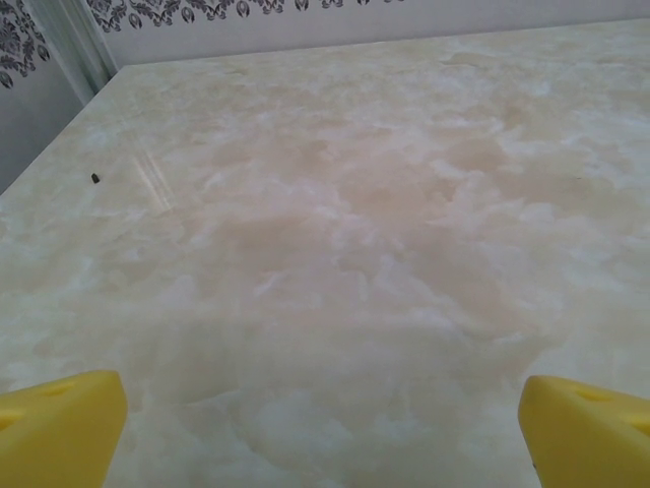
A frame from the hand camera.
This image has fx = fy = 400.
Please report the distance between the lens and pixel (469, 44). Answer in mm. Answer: 377 millimetres
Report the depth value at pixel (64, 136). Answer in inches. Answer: 14.1 inches
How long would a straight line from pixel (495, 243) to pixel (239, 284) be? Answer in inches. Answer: 5.4 inches
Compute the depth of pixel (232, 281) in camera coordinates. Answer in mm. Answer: 216 millimetres
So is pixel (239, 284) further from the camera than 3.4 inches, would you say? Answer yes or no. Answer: yes
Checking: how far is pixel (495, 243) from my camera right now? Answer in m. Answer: 0.210 metres
